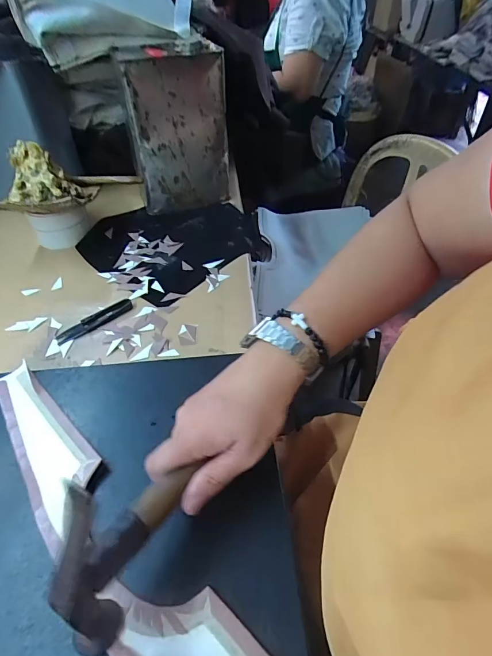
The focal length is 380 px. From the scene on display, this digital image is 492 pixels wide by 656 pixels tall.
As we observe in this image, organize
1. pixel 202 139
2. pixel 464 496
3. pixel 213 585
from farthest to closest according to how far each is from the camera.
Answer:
pixel 202 139 > pixel 213 585 > pixel 464 496

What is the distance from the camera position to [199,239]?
60.2 cm

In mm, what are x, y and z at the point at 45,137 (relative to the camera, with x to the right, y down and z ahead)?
(-315, -299, 593)

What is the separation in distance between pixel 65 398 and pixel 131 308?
0.159 metres

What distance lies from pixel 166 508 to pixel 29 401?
198 millimetres

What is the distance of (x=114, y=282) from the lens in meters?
0.536

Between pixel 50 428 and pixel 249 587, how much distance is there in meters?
0.220

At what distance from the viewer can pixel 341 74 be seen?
41.63 inches

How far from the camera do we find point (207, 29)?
0.628 meters

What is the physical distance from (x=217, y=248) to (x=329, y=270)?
0.284 meters

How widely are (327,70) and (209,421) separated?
1105mm

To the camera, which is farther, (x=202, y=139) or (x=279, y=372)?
(x=202, y=139)

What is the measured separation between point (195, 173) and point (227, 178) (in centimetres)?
6.3

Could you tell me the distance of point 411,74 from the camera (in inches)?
86.22

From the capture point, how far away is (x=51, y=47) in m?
0.548

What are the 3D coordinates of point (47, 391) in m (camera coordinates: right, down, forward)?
(-0.198, 0.064, 0.379)

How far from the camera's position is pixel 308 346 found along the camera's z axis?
0.297 m

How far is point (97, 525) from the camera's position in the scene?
294 mm

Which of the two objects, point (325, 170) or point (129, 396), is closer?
point (129, 396)

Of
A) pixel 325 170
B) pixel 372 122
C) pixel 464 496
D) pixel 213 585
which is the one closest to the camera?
pixel 464 496

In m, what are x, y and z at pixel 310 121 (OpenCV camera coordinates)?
(0.188, -0.600, 1.098)

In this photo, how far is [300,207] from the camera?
134.1 cm

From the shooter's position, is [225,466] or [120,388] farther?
[120,388]
